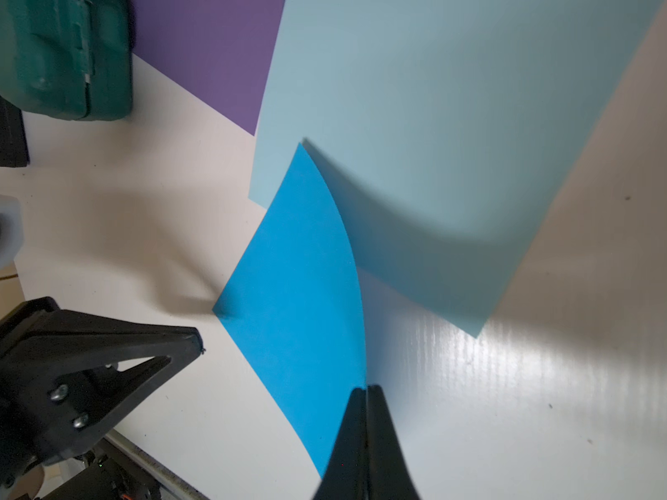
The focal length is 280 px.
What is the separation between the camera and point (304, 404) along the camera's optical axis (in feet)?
0.588

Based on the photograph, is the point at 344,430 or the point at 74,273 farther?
the point at 74,273

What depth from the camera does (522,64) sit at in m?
0.087

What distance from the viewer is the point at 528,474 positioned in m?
0.114

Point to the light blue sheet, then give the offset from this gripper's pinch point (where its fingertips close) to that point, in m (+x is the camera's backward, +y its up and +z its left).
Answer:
(433,151), offset (-0.012, 0.086, -0.030)

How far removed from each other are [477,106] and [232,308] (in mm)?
178

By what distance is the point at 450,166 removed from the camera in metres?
0.105

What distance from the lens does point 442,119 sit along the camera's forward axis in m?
0.103

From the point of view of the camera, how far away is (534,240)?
0.096m

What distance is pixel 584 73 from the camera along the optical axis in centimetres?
8.0

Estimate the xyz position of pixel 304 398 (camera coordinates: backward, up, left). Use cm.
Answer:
(-17.8, -8.6, 1.7)

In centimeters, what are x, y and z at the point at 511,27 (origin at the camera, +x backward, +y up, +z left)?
(-8.7, 6.9, -5.9)

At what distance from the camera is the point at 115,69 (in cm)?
19.9

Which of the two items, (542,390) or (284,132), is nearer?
(542,390)

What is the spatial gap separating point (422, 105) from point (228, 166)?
0.113 meters

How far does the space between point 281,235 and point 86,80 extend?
16.1 centimetres

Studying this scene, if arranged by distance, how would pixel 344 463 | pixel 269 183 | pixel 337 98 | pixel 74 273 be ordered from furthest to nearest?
pixel 74 273 → pixel 269 183 → pixel 337 98 → pixel 344 463

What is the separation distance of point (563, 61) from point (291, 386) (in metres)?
0.197
